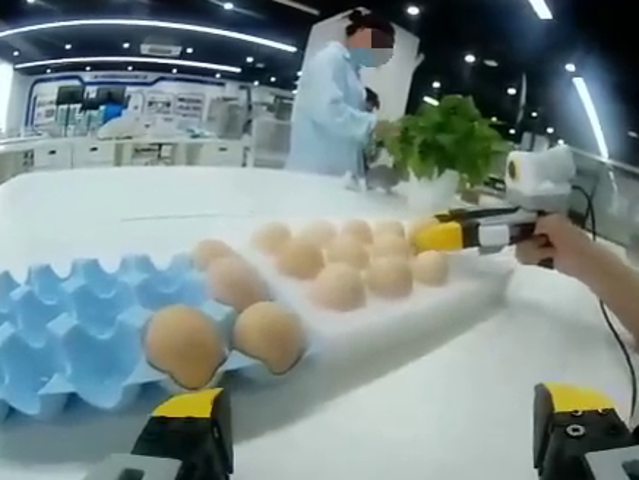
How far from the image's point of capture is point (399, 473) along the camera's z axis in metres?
0.11

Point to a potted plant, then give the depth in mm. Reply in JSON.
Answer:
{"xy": [445, 141], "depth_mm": 691}

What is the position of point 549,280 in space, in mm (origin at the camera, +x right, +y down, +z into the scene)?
(365, 64, 395)

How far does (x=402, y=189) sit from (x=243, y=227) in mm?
758

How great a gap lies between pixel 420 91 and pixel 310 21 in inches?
75.65

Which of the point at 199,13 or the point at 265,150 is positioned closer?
the point at 265,150

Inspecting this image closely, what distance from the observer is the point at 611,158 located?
3398mm

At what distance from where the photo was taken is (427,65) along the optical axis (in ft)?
12.30

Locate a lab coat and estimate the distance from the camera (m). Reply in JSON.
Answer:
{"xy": [332, 110], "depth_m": 1.179}

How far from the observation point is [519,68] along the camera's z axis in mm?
3014

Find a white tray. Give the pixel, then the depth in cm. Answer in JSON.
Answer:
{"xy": [489, 291], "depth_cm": 28.6}

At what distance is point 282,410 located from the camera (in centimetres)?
14.9

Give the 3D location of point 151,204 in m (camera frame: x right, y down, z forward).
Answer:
(-0.310, -0.065, 0.503)

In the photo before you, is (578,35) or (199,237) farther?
(578,35)

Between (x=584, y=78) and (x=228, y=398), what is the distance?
178.09 inches

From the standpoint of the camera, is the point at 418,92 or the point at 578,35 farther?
the point at 418,92

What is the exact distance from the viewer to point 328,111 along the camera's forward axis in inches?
46.56

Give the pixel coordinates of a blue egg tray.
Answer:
(51,337)

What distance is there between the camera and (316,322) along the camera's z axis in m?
0.18

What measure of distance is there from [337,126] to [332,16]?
10.658ft

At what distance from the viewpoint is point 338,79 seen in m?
1.19
